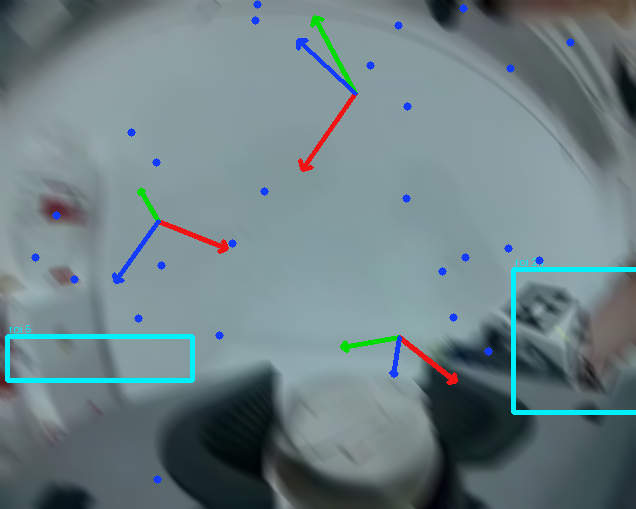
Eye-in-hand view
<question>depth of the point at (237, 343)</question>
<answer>Around 544 mm</answer>
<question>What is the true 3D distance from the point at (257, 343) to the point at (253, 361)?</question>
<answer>Around 97 mm</answer>
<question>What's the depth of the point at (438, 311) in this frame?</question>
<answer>Around 557 mm</answer>
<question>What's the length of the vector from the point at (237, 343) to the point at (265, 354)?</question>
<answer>Around 108 mm</answer>
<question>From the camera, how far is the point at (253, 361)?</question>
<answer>Around 455 mm</answer>
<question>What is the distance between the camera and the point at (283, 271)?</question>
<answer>Around 563 mm</answer>
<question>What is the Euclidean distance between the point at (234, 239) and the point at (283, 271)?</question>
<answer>Around 173 mm</answer>
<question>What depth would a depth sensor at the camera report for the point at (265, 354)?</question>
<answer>Around 502 mm</answer>
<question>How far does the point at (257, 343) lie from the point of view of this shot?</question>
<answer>Around 550 mm</answer>
